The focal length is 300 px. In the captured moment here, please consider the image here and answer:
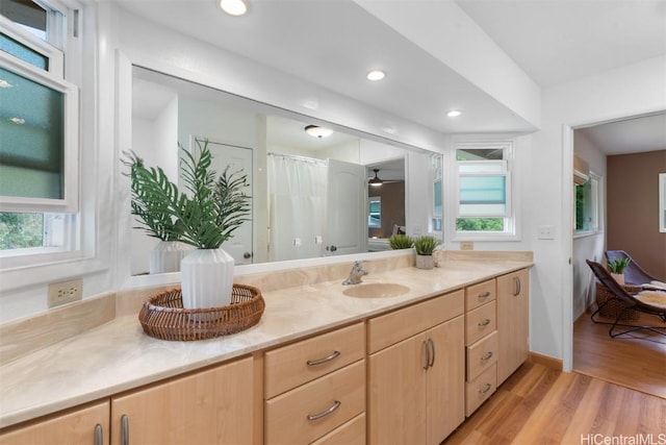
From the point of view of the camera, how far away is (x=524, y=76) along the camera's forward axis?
2322 mm

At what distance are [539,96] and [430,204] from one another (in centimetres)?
127

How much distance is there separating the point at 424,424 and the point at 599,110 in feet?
8.44

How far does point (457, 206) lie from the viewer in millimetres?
2736

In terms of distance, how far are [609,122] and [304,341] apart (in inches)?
111

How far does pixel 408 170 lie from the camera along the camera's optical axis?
262cm

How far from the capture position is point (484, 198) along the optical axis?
8.97 feet

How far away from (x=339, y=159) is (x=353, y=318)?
130 centimetres

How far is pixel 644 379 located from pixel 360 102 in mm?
2916

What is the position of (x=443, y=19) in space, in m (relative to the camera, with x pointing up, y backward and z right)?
(1.03, -1.52, 0.56)

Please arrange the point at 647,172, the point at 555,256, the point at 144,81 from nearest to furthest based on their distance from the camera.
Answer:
the point at 144,81 < the point at 555,256 < the point at 647,172

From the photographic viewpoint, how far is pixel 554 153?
248 cm

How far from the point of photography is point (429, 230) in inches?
108

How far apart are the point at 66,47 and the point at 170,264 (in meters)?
0.84

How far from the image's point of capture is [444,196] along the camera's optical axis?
273 cm

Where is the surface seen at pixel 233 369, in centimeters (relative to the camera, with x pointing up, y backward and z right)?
(-42, -86, -28)

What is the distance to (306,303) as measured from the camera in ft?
4.41

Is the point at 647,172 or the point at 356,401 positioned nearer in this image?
the point at 356,401

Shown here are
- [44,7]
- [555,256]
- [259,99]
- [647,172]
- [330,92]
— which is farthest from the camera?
[647,172]

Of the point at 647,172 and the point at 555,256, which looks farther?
the point at 647,172

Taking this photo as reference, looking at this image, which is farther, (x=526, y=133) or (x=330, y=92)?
(x=526, y=133)

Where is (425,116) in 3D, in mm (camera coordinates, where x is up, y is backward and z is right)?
(806, -2273, 699)

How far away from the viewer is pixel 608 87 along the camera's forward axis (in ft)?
7.42
